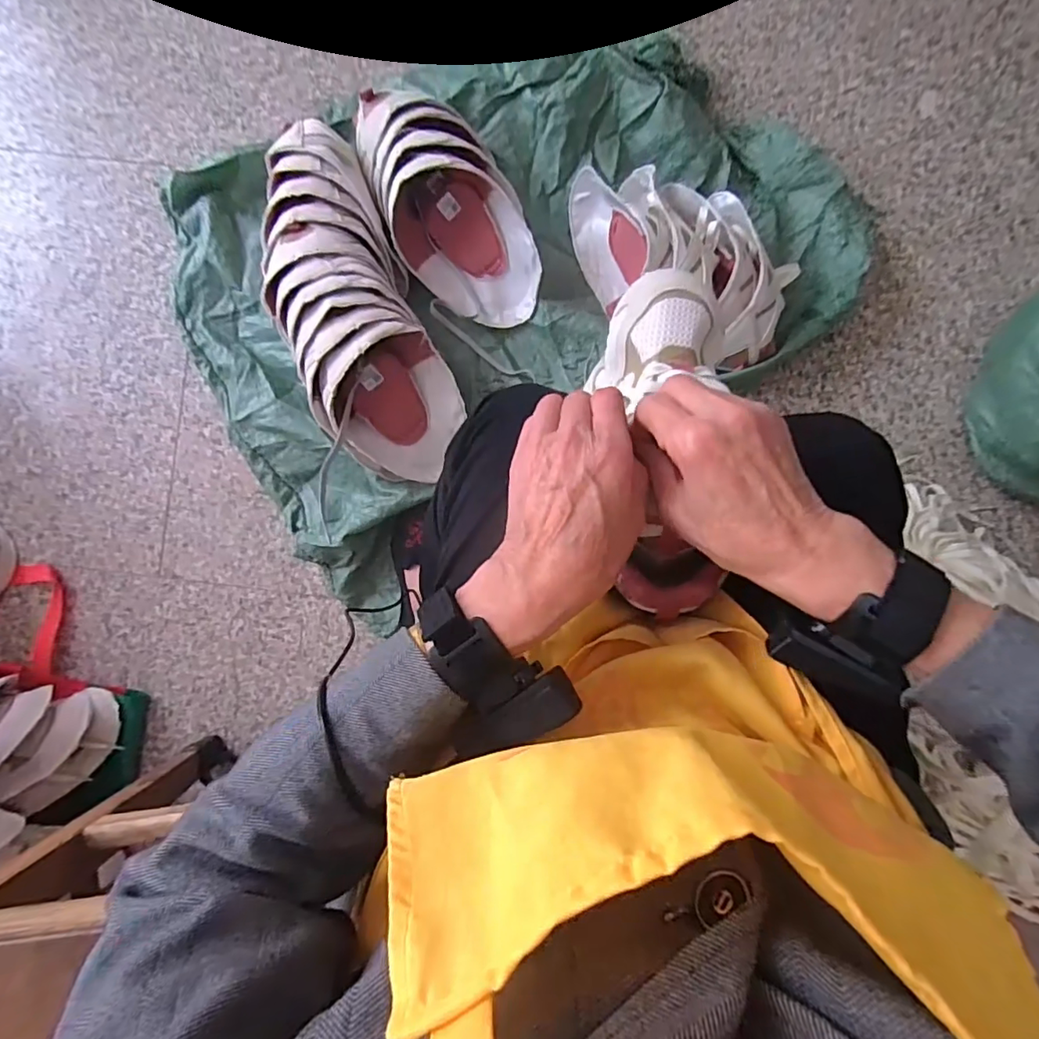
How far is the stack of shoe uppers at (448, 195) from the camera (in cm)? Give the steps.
Endpoints: (403, 91), (498, 328)
Physical size ~ 32.8 cm
Size in pixels = sqrt((498 - 403)**2 + (328 - 91)**2) = 255 px
Focal length ~ 540 px
Distance from the camera = focal length * physical size / size in pixels = 540 * 32.8 / 255 = 69.5 cm
